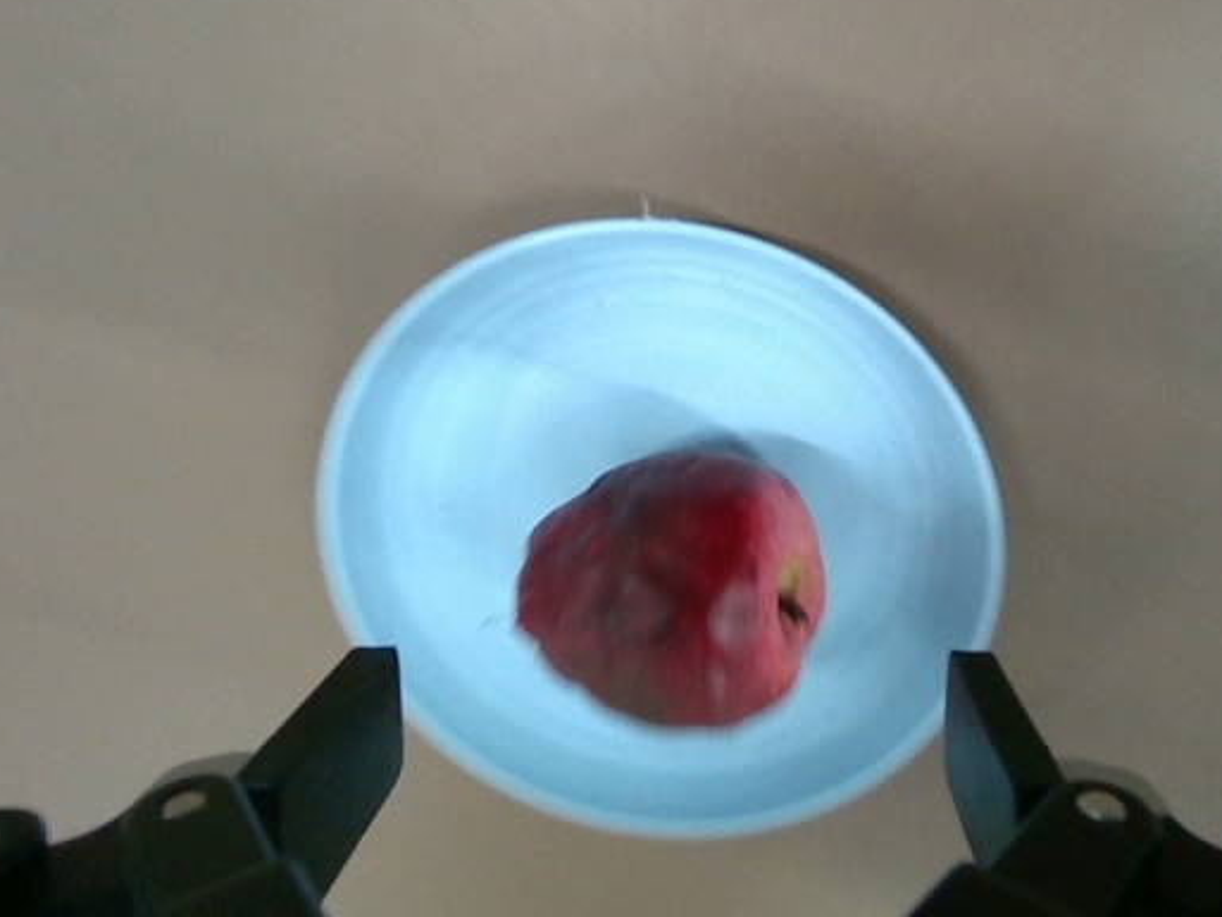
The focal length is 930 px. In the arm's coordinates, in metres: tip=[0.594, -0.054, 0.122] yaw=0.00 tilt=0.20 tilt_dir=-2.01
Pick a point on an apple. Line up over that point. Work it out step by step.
Apple: pixel (670, 587)
Where the gripper would land: (707, 555)
Offset right in the picture: about -0.009 m
Offset up in the picture: about -0.006 m
Picture right, in the arm's axes = (cos(yaw), sin(yaw)) = (cos(0.00), sin(0.00)) = (1.000, 0.000)
Picture up, in the arm's axes = (-sin(yaw), cos(yaw)) = (0.000, 1.000)
Move = offset right * picture right + offset up * picture up = -0.009 * (1.000, 0.000) + (-0.006) * (0.000, 1.000) = (-0.009, -0.006) m
Target = tip + move = (0.594, -0.054) + (-0.009, -0.006) = (0.585, -0.060) m
Length of the move = sqrt((-0.009)^2 + (-0.006)^2) = 0.011 m
Lined up to begin with (within 0.02 m)? 0.011 < 0.02, so yes
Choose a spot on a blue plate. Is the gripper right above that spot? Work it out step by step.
Blue plate: pixel (651, 370)
Where the gripper would land: (707, 555)
Offset right in the picture: about -0.023 m
Offset up in the picture: about 0.027 m
Picture right, in the arm's axes = (cos(yaw), sin(yaw)) = (cos(0.00), sin(0.00)) = (1.000, 0.000)
Picture up, in the arm's axes = (-sin(yaw), cos(yaw)) = (0.000, 1.000)
Move = offset right * picture right + offset up * picture up = -0.023 * (1.000, 0.000) + 0.027 * (0.000, 1.000) = (-0.023, 0.027) m
Target = tip + move = (0.594, -0.054) + (-0.023, 0.027) = (0.571, -0.027) m
Length of the move = sqrt((-0.023)^2 + 0.027^2) = 0.035 m
Lined up (within 0.02 m)? 0.035 >= 0.02, so no
